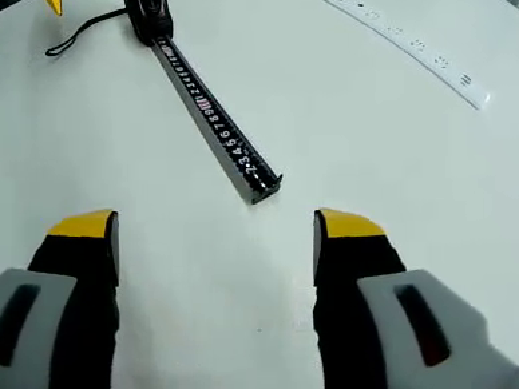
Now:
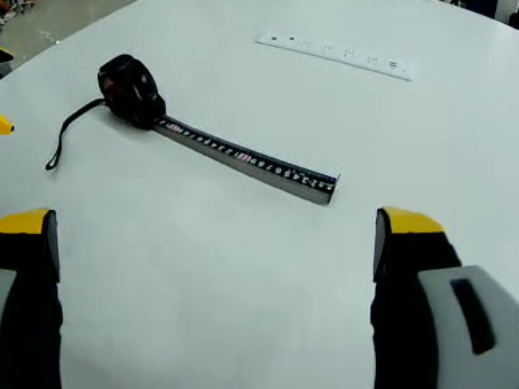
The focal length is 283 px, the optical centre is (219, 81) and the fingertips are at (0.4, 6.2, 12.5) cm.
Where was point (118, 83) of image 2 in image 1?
out of view
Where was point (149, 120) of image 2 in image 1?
[150, 36]
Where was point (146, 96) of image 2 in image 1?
[149, 11]
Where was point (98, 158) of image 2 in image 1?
[95, 60]
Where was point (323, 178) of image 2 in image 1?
[264, 169]
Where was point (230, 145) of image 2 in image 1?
[201, 85]
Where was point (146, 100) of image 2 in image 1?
[149, 15]
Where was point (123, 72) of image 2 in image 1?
out of view
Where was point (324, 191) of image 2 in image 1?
[254, 188]
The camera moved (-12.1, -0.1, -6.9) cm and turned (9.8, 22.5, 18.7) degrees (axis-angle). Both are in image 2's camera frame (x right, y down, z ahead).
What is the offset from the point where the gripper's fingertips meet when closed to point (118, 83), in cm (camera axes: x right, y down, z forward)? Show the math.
Same point in image 1: out of view, so can't triangulate
Estimated depth ≈ 33.0 cm
Right of the camera ≈ -12.4 cm
Down from the camera ≈ 0.2 cm
From the fingertips = (right, down, depth) − fingertips = (-12.4, 0.2, 33.0) − (0.4, 6.2, 12.5) = (-12.8, -6.0, 20.5) cm
Between the fingers? no
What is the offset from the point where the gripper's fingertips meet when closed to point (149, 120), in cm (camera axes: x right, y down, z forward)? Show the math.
Same point in image 1: (150, 36)
Lens distortion: small
Without the rotation = (150, 36) rotated by (-9.8, -22.5, -18.7) degrees = (9, 130)
Parallax in x = 9 − 149 = -140 px
Pixels from centre = 9 − 219 = -210 px
Depth = (focal length × move right − pixels from centre × move ahead) ÷ parallax = (283 × (-12.1) − (-210) × (-6.9)) ÷ (-140) = (-3424.3 − 1449) ÷ (-140) = -4873.3 ÷ (-140) = 34.8 cm
Right of the camera ≈ -8.9 cm
Down from the camera ≈ 5.0 cm
From the fingertips = (right, down, depth) − fingertips = (-8.9, 5.0, 34.8) − (0.4, 6.2, 12.5) = (-9.3, -1.2, 22.3) cm
Between the fingers? no
